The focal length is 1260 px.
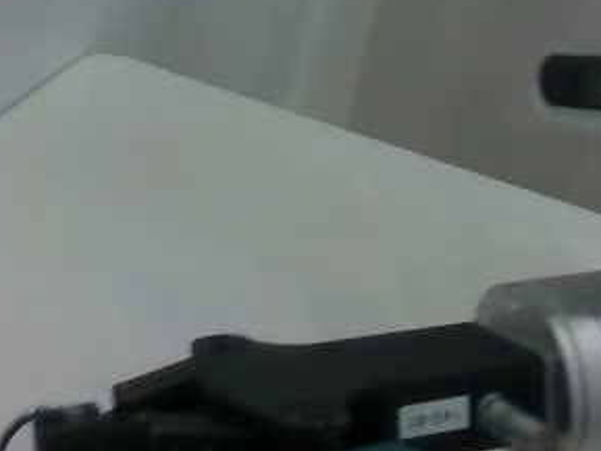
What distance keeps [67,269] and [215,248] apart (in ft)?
0.271

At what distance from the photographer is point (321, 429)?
0.360 meters

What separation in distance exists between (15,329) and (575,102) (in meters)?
0.284

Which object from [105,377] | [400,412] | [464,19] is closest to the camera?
[400,412]

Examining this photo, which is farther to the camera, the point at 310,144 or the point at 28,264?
the point at 310,144

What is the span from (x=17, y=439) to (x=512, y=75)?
1.123m

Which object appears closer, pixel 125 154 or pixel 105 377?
pixel 105 377

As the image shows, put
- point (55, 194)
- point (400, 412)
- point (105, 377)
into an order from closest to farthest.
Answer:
point (400, 412) < point (105, 377) < point (55, 194)

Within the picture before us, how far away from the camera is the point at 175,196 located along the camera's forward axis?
0.698 m

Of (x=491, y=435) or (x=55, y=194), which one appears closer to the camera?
(x=491, y=435)

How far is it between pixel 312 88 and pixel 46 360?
89.8 cm

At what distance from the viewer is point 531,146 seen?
5.178 feet

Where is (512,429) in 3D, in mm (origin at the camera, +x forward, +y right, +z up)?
(389, 63, -61)

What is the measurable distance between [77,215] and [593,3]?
96.3cm

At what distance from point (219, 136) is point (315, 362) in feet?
1.303

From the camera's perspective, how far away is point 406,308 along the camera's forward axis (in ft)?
2.138

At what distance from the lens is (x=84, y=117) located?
29.65 inches

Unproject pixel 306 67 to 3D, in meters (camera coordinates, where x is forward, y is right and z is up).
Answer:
(1.367, 0.007, 0.172)

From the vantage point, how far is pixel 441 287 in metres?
0.675

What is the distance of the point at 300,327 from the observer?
24.38 inches

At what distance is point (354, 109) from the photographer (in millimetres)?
1609

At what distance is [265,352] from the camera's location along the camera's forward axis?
39.1 centimetres

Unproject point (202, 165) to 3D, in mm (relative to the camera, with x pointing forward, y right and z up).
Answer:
(733, -57, 35)
